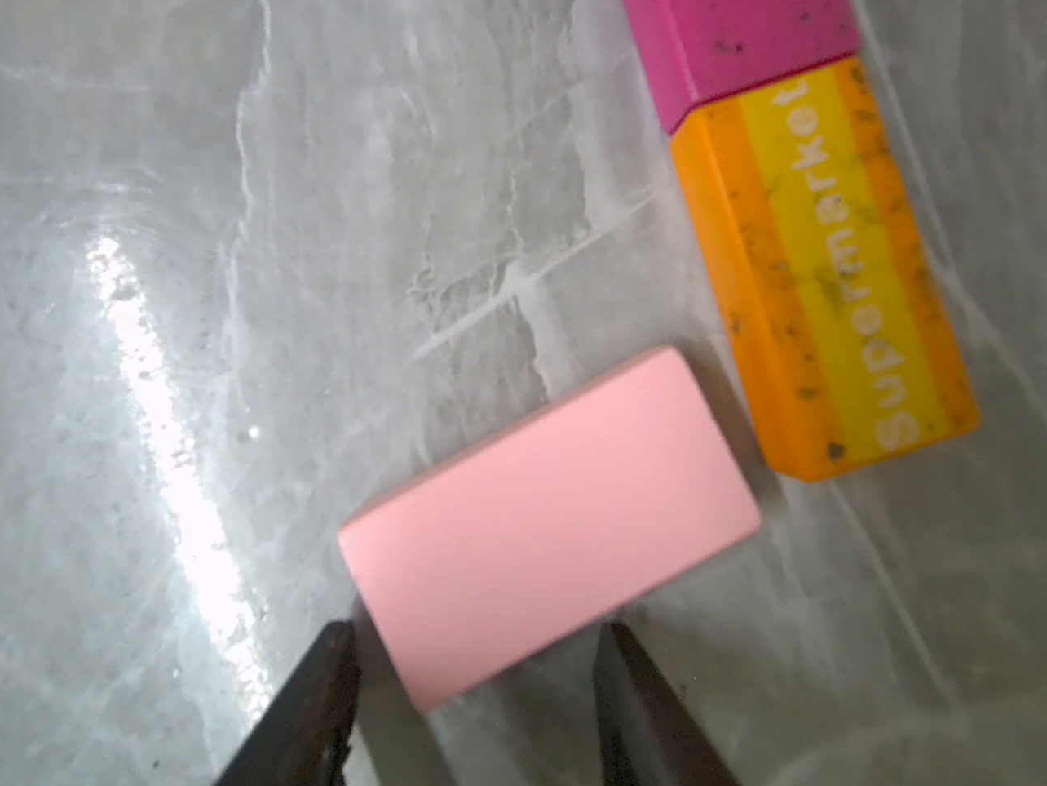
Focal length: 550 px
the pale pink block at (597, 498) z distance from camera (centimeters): 8
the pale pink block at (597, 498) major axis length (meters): 0.06
